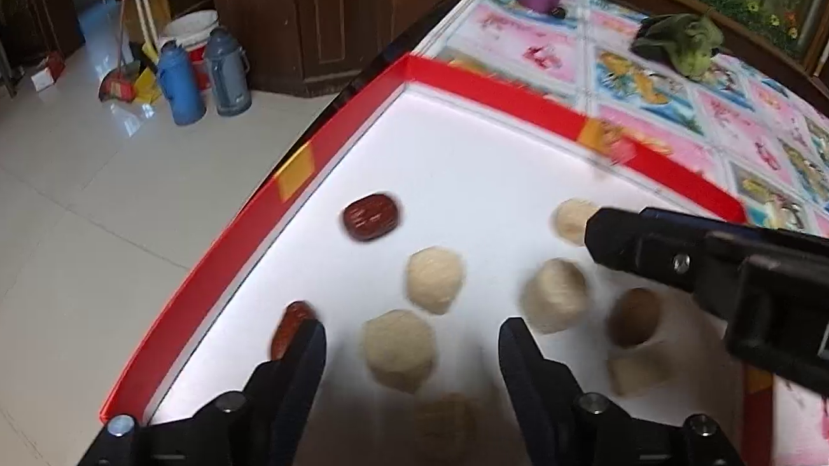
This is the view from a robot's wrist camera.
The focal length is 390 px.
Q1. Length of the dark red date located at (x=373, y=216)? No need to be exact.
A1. around 26 millimeters

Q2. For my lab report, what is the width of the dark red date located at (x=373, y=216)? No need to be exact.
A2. around 18 millimeters

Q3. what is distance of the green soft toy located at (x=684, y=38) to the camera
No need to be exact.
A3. around 332 millimeters

